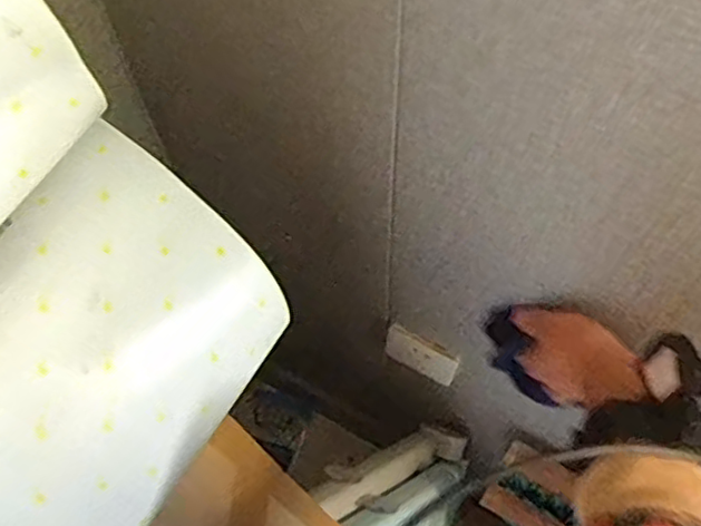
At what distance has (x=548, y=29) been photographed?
0.34 m

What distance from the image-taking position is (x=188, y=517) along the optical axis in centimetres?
34.1

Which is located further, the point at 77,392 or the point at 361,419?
the point at 361,419

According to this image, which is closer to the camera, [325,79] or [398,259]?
[325,79]

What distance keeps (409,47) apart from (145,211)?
0.761 feet

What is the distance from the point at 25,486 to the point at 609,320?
1.408 ft

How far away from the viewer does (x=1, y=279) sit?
20.5 cm

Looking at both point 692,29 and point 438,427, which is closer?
point 692,29

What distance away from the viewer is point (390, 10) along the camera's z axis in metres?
0.39

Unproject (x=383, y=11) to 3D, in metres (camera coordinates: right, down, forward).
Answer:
(0.019, -0.142, 0.393)

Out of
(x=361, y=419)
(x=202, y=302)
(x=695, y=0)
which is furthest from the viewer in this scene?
(x=361, y=419)

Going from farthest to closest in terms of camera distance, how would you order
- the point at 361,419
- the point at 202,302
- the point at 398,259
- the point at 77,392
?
the point at 361,419, the point at 398,259, the point at 202,302, the point at 77,392

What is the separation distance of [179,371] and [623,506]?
0.780ft

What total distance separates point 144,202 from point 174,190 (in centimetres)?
1.1

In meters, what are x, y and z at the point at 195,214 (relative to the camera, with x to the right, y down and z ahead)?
(-0.051, -0.016, 0.232)

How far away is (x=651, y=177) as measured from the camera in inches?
15.07

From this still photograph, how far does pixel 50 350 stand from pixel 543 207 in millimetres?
339

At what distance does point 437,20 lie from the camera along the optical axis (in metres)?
0.38

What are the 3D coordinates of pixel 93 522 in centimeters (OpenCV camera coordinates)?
(-7.8, 7.8, 21.4)

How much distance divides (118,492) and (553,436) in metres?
0.67

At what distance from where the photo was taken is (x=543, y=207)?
45.9 centimetres

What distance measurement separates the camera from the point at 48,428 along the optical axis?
0.662 ft

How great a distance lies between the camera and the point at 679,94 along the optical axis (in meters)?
0.33
